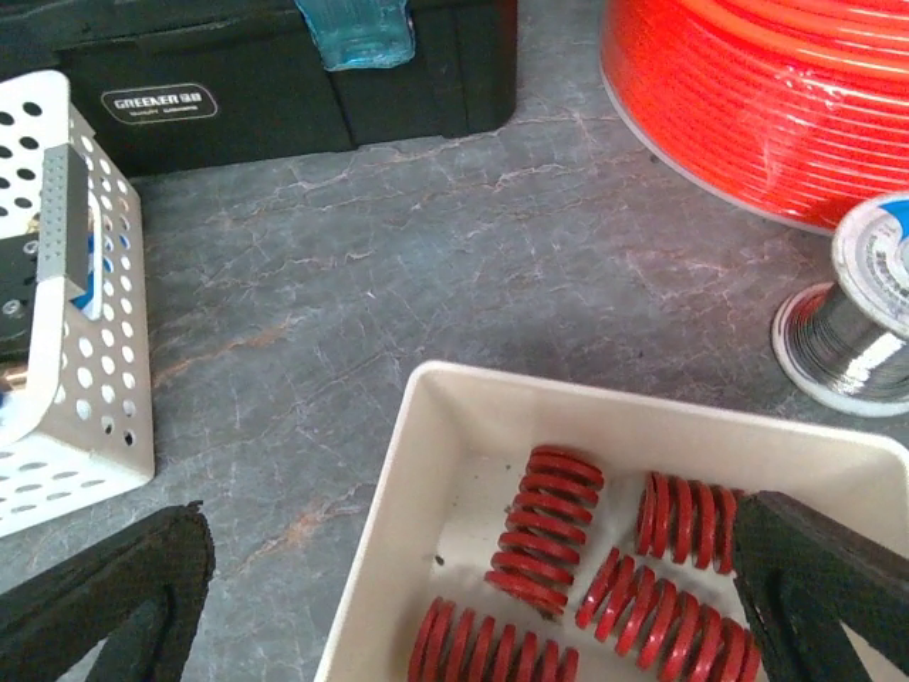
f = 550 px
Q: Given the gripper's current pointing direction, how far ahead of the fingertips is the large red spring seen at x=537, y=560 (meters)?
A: 0.059m
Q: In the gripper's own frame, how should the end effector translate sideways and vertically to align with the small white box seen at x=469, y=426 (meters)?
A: 0.004m to the right and 0.050m down
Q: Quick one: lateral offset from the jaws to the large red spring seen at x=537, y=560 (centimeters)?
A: 2.7cm to the right
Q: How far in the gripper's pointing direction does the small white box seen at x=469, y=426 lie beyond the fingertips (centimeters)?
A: 10.0cm
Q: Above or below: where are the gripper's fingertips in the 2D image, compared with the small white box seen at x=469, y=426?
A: below
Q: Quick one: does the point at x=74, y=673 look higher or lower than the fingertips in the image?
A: lower
